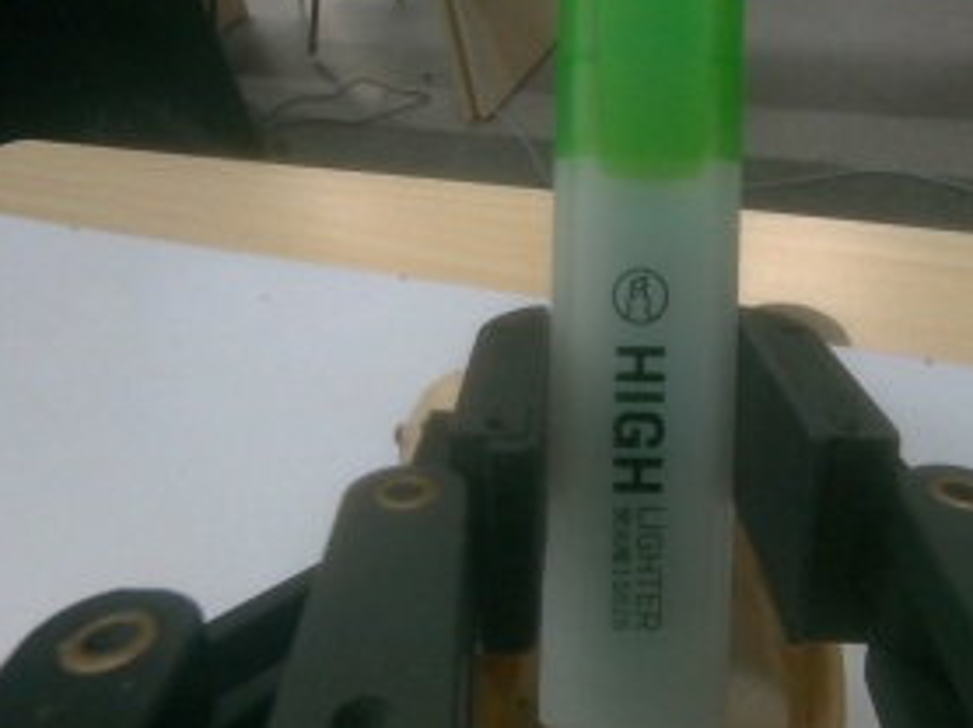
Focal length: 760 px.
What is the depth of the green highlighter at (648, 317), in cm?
8.6
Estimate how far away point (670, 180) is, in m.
0.085
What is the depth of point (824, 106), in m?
1.656
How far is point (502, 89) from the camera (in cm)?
180.7
